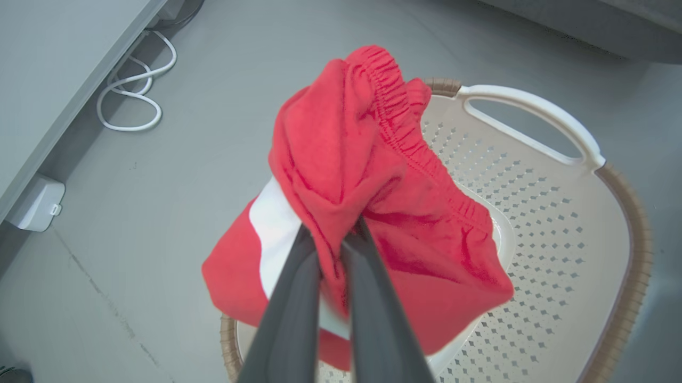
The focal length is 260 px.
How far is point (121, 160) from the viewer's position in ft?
1.462

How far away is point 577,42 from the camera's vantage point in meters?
0.359

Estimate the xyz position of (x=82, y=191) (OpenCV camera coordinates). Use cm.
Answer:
(-45.9, 1.6, 44.4)

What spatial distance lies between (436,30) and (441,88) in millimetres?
264

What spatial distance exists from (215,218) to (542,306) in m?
0.405

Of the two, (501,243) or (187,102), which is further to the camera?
(187,102)

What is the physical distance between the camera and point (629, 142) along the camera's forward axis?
0.318m

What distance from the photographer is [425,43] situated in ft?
1.329

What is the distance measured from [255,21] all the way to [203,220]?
370mm

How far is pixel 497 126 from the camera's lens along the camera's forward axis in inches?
8.52

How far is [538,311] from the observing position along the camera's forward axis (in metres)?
0.221

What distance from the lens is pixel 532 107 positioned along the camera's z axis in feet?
0.597

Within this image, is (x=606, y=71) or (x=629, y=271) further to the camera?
(x=606, y=71)

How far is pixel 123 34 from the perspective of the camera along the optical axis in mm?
413

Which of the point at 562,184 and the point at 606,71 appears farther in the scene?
the point at 606,71

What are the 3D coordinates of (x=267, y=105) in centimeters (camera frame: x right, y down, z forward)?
(-12.0, -12.7, 42.5)

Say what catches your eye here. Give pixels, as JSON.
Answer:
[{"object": "white cable", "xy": [133, 90]}]
